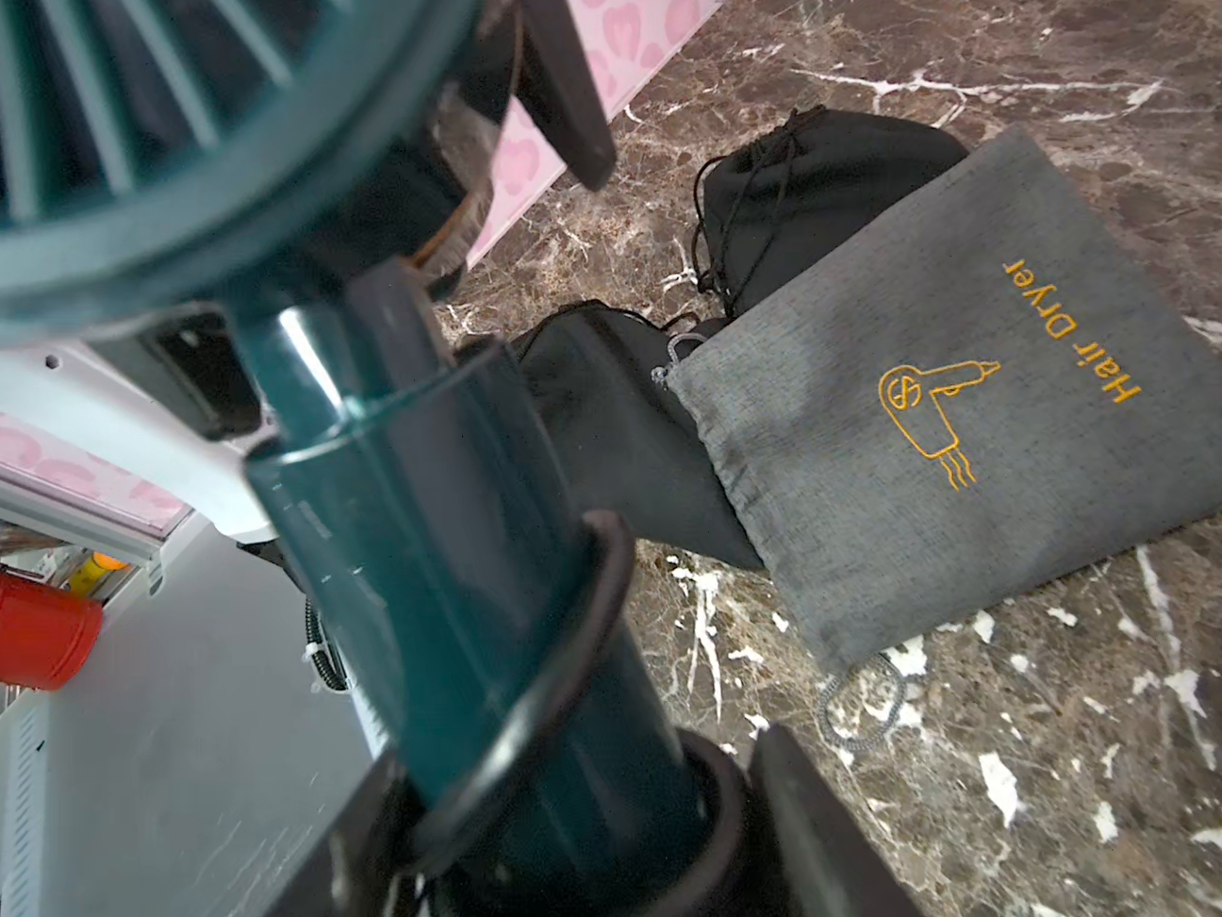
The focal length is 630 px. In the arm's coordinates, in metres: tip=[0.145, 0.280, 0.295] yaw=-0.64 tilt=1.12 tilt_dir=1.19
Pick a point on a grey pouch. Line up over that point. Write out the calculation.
Grey pouch: at (966, 412)
Going straight down, the gripper lands at: (590, 759)
Offset right in the picture ≈ 0.097 m
Offset up in the picture ≈ 0.178 m
Picture right, in the arm's axes = (cos(yaw), sin(yaw)) = (cos(-0.64), sin(-0.64)) = (0.802, -0.597)
Picture up, in the arm's axes = (-sin(yaw), cos(yaw)) = (0.597, 0.802)
Move = offset right · picture right + offset up · picture up = 0.097 · (0.802, -0.597) + 0.178 · (0.597, 0.802) = (0.184, 0.085) m
Target = tip + move = (0.145, 0.280) + (0.184, 0.085) = (0.329, 0.365) m
Length of the move = √(0.184² + 0.085²) = 0.203 m
Lined up before moving (within 0.02 m)? 0.203 ≥ 0.02, so no
